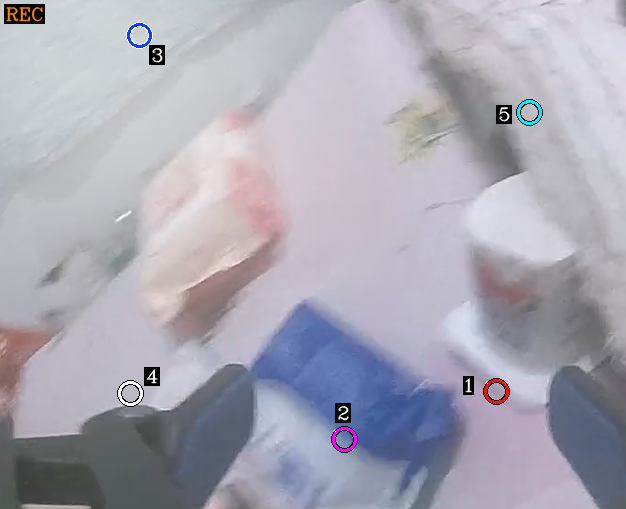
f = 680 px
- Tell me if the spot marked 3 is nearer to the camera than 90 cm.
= no
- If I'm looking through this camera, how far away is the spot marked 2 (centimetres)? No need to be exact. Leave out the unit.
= 27
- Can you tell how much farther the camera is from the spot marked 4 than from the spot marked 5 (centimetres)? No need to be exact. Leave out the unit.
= 29
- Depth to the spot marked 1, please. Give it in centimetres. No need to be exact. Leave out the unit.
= 27
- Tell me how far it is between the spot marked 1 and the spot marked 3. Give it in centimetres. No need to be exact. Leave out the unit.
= 169
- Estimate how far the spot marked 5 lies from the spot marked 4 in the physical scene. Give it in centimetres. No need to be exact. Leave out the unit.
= 40
